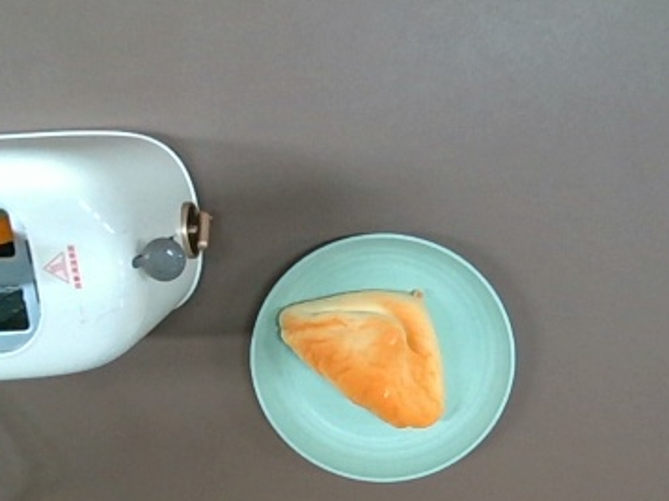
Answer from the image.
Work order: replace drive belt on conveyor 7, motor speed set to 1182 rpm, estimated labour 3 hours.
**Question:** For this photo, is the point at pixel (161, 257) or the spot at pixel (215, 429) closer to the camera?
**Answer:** the point at pixel (161, 257)

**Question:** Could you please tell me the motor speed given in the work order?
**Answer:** The motor speed is set to 1182 rpm.

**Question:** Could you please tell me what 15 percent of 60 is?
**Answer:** 15 percent of 60 is 9.

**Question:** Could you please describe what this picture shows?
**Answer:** A piece of golden-brown bread sits on a pale green plate beside a white toaster on a plain grey-brown surface.

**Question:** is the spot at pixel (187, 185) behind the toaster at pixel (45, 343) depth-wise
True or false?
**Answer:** true

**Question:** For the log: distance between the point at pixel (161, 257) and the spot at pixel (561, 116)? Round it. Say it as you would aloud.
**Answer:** thirty centimetres

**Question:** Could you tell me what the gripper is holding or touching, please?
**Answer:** Nothing that can be seen.

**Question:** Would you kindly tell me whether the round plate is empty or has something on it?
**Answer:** It has something on it.

